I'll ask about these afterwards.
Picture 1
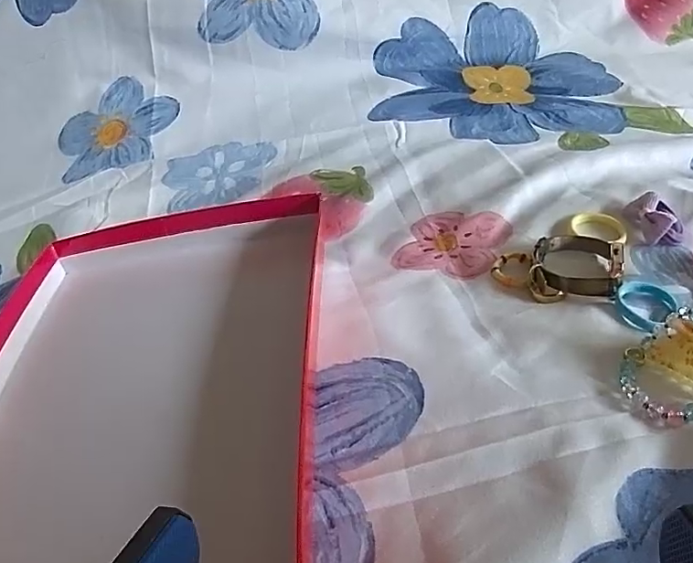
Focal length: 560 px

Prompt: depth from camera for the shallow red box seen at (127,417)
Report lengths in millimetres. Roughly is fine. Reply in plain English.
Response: It's about 270 mm away.

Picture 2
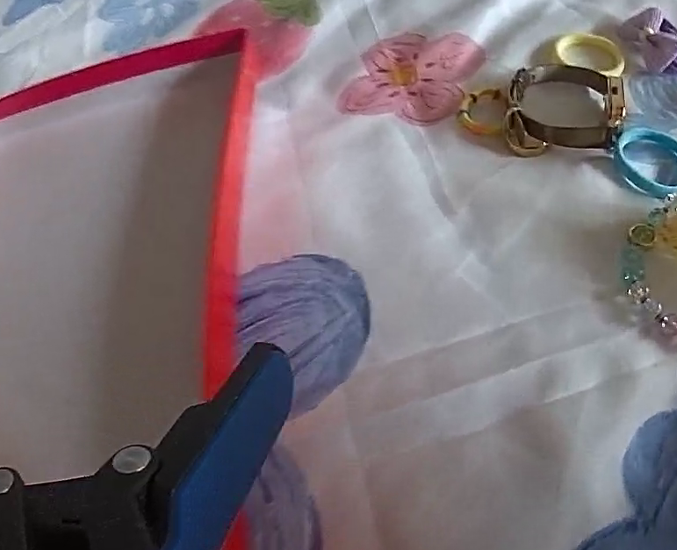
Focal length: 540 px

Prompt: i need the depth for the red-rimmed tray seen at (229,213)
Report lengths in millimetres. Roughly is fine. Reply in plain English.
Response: That's 207 mm.

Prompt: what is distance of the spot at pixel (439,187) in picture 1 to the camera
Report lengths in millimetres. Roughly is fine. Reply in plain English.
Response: I'd estimate 436 mm.

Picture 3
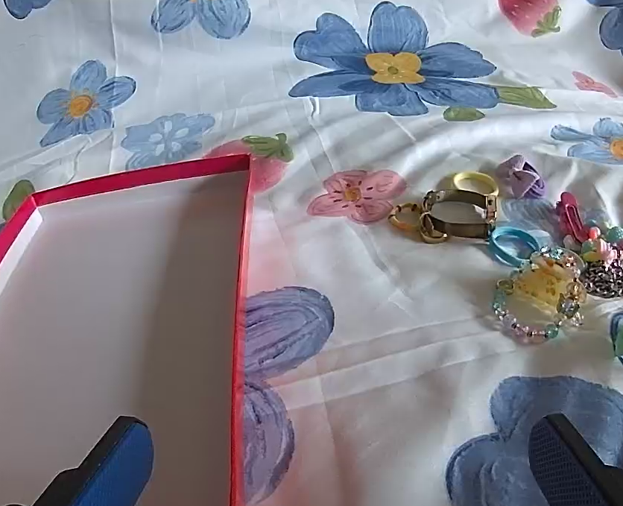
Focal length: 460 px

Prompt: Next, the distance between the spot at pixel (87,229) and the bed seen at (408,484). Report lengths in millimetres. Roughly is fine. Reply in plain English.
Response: 314 mm or so.

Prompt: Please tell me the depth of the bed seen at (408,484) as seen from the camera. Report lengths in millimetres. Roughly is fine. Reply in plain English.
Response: It's about 168 mm away.

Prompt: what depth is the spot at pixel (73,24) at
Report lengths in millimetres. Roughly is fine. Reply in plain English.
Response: The depth is 518 mm.

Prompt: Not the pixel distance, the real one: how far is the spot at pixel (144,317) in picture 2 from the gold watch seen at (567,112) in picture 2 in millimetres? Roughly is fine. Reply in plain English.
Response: Estimated: 216 mm.

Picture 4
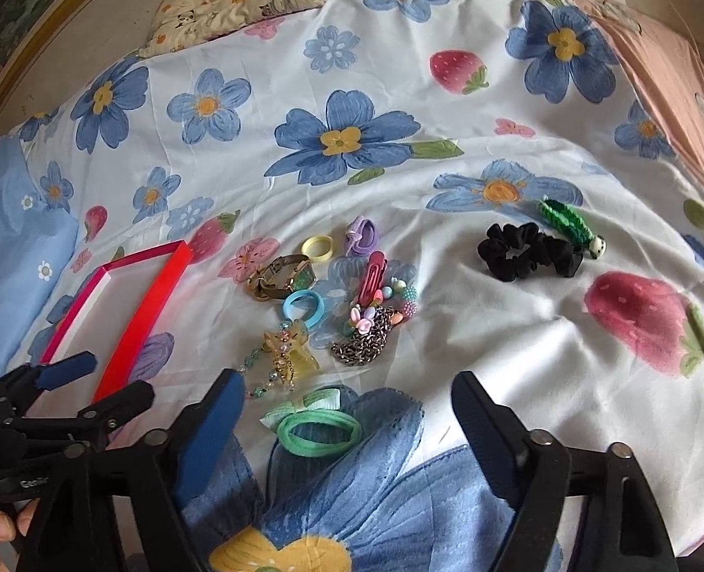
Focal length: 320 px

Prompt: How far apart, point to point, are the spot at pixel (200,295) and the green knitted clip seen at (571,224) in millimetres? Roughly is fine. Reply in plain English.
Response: Somewhere around 395 mm.

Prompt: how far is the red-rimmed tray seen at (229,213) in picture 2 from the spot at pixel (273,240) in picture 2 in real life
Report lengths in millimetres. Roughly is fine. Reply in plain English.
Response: roughly 24 mm

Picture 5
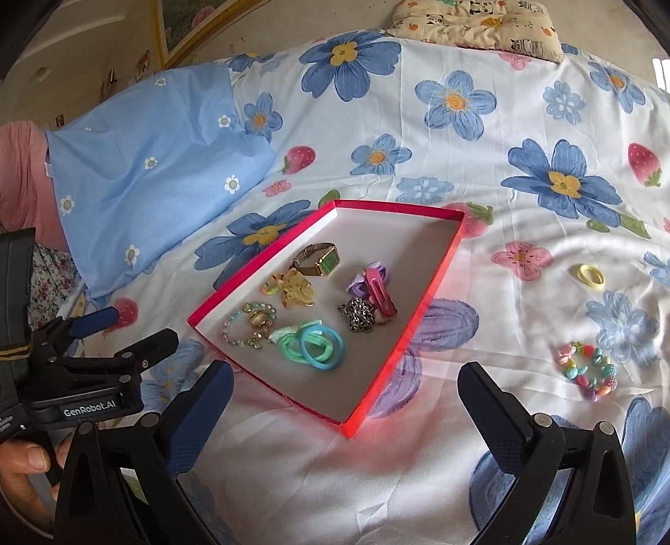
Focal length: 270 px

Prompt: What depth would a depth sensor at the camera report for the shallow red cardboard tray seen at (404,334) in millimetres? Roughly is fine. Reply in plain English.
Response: I'd estimate 190 mm.

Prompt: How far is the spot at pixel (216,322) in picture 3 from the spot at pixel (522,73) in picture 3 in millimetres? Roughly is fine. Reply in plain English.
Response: I'd say 565 mm.

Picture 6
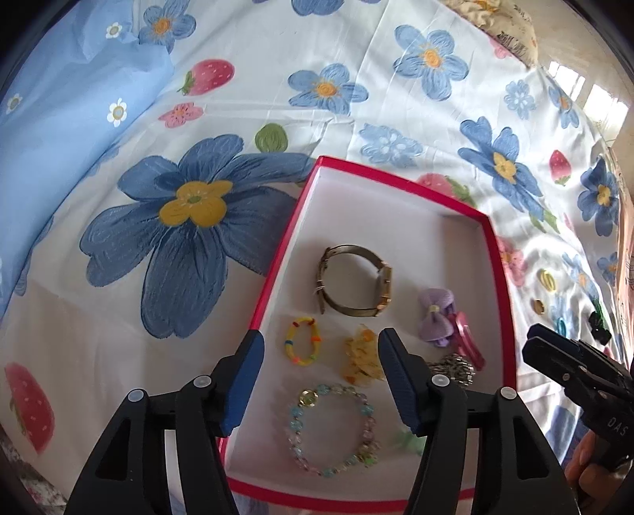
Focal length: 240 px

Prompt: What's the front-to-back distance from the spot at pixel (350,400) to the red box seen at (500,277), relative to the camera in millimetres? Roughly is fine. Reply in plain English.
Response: The gap is 53 mm.

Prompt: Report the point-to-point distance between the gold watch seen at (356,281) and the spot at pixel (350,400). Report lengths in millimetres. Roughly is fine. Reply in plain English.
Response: roughly 93 mm

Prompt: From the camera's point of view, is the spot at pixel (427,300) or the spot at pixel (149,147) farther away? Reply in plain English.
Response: I think the spot at pixel (149,147).

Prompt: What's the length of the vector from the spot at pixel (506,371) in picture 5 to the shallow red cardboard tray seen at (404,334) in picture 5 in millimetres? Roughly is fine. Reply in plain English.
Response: I'd say 87 mm.

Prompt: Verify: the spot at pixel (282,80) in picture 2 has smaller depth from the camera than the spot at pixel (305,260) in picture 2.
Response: No.

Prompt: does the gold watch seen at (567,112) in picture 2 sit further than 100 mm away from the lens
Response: Yes.

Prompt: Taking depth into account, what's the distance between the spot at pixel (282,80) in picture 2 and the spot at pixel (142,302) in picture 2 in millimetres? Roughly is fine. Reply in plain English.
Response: 164 mm

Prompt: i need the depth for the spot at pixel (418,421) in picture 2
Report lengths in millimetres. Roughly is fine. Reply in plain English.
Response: Looks like 166 mm.

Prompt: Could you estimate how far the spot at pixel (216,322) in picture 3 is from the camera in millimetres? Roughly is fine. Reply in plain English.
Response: 259 mm or so.

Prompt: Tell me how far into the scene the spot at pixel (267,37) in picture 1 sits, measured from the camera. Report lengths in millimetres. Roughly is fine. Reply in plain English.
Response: Close to 588 mm.

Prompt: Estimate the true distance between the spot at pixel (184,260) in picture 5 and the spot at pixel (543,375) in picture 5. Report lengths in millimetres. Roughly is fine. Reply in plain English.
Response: Just about 564 mm.

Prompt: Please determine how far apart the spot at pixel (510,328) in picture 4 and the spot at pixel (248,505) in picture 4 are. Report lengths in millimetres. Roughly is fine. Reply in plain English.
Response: Roughly 198 mm in a straight line.

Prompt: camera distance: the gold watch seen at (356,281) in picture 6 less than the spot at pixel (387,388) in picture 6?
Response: No.

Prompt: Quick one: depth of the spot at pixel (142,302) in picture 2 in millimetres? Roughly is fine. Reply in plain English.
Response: Approximately 216 mm.

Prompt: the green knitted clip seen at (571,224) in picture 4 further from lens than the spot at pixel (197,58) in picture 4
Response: No.

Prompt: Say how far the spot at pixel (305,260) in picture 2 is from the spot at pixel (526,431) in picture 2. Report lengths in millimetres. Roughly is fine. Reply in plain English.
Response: Around 105 mm, point to point.

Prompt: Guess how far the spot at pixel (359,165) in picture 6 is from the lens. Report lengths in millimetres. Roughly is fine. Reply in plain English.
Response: It's 238 mm away.

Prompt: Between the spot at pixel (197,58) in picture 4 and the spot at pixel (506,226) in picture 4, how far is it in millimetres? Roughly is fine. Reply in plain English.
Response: 655 mm

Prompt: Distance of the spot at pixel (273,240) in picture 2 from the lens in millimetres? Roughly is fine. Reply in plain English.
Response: The camera is 222 mm from the spot at pixel (273,240) in picture 2.

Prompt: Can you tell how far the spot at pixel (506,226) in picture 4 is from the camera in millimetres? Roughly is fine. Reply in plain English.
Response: 244 mm, roughly.

